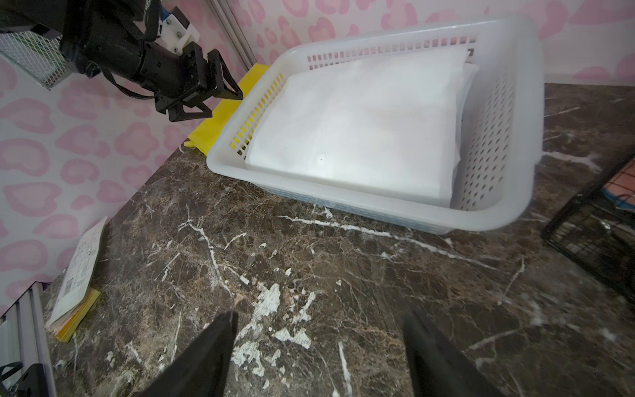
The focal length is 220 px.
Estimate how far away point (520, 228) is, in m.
0.235
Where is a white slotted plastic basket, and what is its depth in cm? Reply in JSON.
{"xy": [501, 127], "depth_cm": 20.9}
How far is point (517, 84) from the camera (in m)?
0.203
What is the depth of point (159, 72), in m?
0.291
